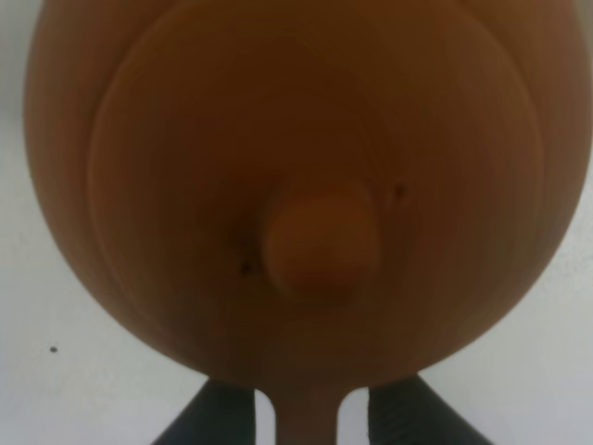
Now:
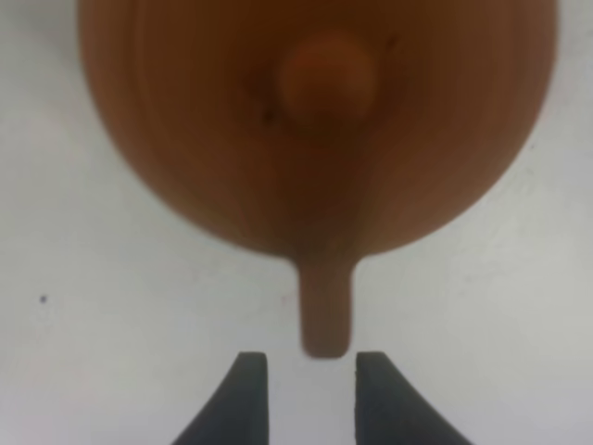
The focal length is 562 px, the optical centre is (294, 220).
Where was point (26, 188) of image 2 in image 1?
[12, 238]
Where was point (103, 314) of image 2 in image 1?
[116, 358]
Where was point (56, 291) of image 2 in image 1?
[64, 339]
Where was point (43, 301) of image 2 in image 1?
[52, 351]
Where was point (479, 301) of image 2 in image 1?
[530, 314]
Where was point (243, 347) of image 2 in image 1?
hidden
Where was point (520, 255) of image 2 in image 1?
[573, 259]
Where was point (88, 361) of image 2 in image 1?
[110, 405]
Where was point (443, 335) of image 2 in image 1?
[492, 353]
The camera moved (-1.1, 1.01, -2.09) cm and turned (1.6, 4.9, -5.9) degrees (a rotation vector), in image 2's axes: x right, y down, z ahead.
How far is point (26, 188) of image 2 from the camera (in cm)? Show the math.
Same point in image 1: (12, 238)
Lens distortion: small
With the camera's turn undone = (12, 238) rotated by (-1.6, -4.9, 5.9) degrees = (-52, 222)
Parallax in x = -52 - 26 = -78 px
Pixels from centre = -52 - 294 = -346 px
Depth = (focal length * move right - pixels from centre * move ahead) / parallax = (562 * (-1.1) - (-346) * (-2.09)) / (-78) = (-618.2 - 723.14) / (-78) = -1341.34 / (-78) = 17.2 cm
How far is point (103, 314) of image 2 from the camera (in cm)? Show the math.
Same point in image 1: (116, 358)
Lens distortion: small
With the camera's turn undone = (116, 358) rotated by (-1.6, -4.9, 5.9) degrees = (45, 357)
Parallax in x = 45 - 103 = -58 px
Pixels from centre = 45 - 294 = -249 px
Depth = (focal length * move right - pixels from centre * move ahead) / parallax = (562 * (-1.1) - (-249) * (-2.09)) / (-58) = (-618.2 - 520.41) / (-58) = -1138.61 / (-58) = 19.6 cm
